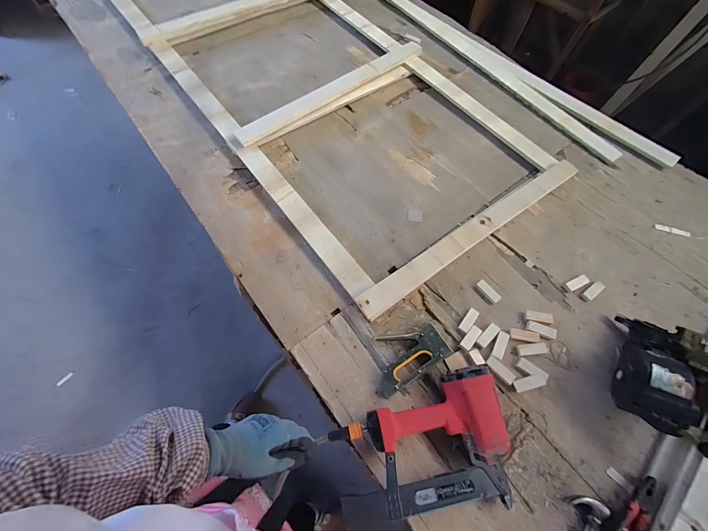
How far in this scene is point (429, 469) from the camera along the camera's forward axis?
0.584 metres

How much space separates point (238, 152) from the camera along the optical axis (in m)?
0.879

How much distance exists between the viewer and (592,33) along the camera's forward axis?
5.182 feet

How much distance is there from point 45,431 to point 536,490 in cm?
155.3

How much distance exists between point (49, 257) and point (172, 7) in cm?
121.3

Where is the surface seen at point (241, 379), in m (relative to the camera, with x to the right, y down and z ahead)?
(-0.457, 0.465, 1.236)

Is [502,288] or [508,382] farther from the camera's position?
[502,288]

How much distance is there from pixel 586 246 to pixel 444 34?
3.045ft

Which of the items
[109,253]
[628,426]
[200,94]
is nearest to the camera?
[628,426]

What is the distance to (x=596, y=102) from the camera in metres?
1.607

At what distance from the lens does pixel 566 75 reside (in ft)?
5.690

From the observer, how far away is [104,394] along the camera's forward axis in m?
1.183

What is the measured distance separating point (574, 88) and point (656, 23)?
386 mm

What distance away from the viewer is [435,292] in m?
0.749

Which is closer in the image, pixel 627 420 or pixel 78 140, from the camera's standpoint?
pixel 627 420

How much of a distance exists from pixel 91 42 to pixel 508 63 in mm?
1469

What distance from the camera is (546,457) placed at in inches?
23.46

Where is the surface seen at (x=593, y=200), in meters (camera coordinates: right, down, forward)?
(0.667, -0.179, 0.846)

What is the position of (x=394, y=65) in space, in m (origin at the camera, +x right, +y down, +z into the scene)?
(0.141, -0.693, 1.055)

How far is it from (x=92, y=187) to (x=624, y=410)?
219.6 centimetres

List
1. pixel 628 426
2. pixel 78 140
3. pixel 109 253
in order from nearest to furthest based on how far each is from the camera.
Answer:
pixel 628 426 → pixel 109 253 → pixel 78 140

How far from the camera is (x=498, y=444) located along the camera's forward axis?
1.815ft

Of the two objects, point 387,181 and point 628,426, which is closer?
point 628,426
